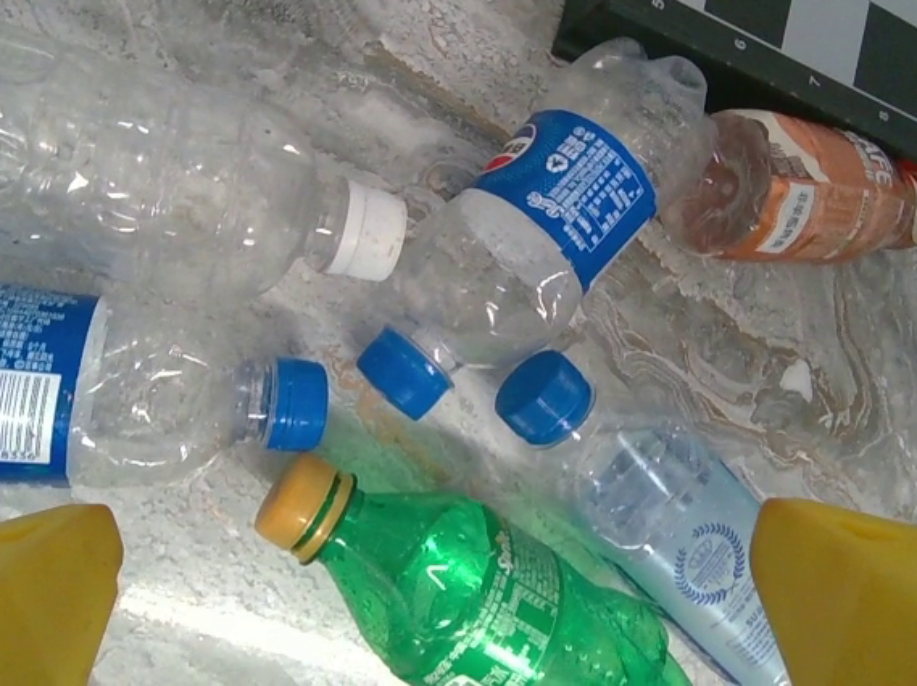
Seen from the wrist camera, the brownish-orange bottle located at (x=793, y=190) sits off the gripper axis vertically, at 1.0 cm up.
To center on the checkerboard located at (x=800, y=10), the arm must translate right.
The left/right gap between the gripper fingers and the brownish-orange bottle located at (x=793, y=190) measures 12.9 cm right.
